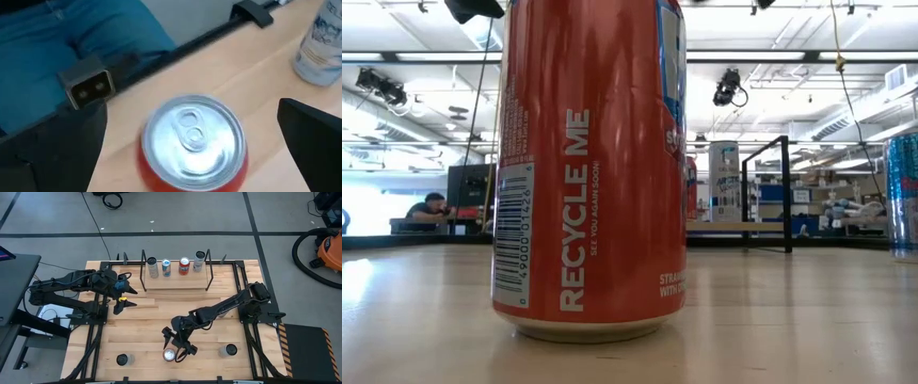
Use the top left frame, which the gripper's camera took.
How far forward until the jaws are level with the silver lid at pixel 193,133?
2.2 centimeters
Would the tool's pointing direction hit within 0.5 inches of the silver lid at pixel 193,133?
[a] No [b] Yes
[a]
